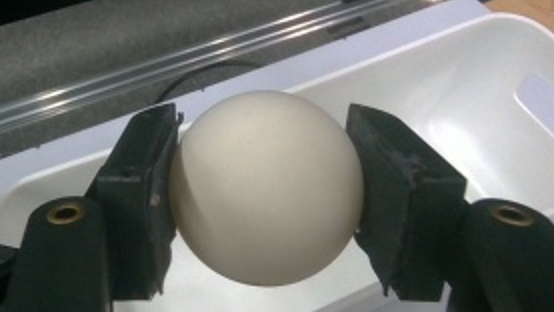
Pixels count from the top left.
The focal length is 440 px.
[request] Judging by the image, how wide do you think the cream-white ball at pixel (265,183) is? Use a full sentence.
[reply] The true width of the cream-white ball at pixel (265,183) is 3.8 centimetres.
